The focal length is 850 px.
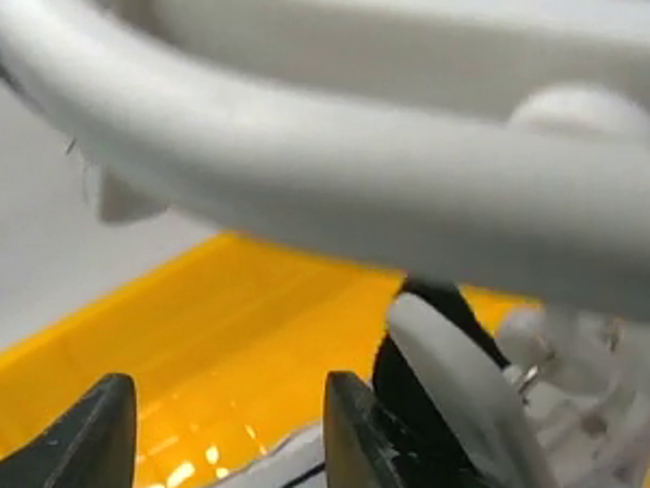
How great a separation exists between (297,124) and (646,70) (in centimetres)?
2.4

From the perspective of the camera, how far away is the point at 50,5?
2.57 inches

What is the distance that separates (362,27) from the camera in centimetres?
6.7

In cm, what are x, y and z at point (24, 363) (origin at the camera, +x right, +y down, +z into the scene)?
(-16.7, 6.6, 45.8)

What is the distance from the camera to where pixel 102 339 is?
47.9 centimetres

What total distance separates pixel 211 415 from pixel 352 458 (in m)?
0.390

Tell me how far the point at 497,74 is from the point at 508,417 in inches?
2.23

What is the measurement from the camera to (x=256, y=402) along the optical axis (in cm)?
49.2

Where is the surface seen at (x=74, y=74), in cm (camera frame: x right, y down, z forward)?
(-1.9, -1.3, 6.3)

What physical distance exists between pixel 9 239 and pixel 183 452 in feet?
0.747

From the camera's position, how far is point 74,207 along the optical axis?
612 mm

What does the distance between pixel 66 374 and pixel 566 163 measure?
1.509ft

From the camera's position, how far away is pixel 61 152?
25.58 inches

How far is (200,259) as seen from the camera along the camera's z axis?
489 millimetres

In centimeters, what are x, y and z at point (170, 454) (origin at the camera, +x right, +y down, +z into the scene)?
(-8.8, 12.0, 47.5)

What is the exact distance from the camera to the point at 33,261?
583mm

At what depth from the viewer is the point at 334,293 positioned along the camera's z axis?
0.536 metres

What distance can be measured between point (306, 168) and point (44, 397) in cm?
45.7
